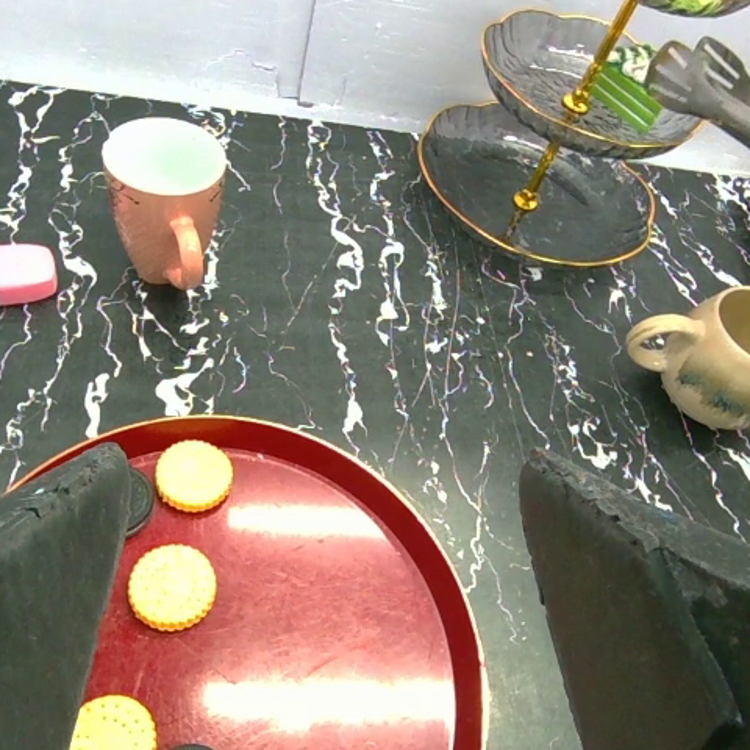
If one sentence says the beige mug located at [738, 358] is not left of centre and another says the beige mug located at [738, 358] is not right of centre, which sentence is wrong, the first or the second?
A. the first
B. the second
B
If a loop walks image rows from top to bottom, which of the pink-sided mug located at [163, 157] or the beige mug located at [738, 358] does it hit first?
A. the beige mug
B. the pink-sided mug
B
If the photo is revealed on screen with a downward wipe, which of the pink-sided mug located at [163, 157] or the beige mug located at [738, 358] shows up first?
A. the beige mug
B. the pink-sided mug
B
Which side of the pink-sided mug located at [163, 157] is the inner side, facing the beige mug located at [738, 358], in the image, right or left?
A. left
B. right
B
